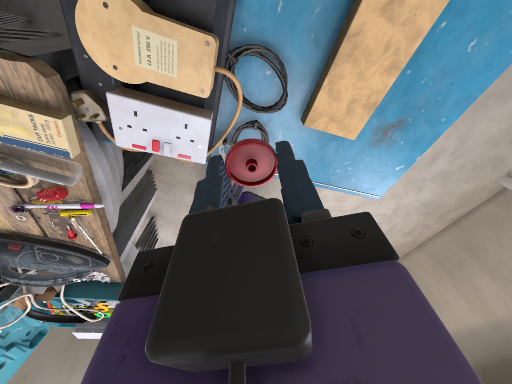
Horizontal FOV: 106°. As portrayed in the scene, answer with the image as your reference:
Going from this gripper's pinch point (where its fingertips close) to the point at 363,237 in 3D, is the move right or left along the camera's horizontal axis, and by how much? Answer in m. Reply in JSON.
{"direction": "right", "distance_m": 0.039}

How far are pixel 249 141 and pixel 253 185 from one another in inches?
1.58

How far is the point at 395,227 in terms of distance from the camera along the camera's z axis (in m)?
1.58

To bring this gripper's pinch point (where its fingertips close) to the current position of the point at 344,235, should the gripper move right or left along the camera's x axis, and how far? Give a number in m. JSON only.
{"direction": "right", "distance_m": 0.034}

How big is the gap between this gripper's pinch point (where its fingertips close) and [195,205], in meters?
0.06

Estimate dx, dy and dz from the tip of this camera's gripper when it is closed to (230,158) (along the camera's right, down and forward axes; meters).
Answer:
(-0.017, -0.003, -0.006)

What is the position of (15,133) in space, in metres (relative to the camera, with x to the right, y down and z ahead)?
(-0.349, -0.085, 0.280)

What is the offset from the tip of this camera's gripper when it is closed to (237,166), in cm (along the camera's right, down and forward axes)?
(-1.2, 0.3, -0.1)

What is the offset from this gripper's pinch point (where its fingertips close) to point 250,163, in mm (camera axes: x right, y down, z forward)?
(-1, 2, -10)

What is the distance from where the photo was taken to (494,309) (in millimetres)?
1271

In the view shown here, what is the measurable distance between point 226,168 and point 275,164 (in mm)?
39

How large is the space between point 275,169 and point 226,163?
3.9 centimetres

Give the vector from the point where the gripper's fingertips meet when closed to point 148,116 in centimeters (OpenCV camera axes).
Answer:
(-15.8, -9.0, 13.3)

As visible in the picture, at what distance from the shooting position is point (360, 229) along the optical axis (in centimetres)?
6.7

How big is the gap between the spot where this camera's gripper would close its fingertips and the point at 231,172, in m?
0.02

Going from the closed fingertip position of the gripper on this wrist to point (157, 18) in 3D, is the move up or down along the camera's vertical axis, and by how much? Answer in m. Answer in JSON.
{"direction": "up", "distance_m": 0.174}

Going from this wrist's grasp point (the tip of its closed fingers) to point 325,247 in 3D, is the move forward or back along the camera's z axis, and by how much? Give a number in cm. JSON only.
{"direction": "back", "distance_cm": 9.2}

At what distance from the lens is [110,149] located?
445mm

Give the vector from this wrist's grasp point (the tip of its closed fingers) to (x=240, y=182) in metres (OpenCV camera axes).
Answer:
(-0.010, 0.015, 0.005)

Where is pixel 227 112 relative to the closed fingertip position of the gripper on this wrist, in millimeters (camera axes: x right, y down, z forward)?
(-51, -128, 210)
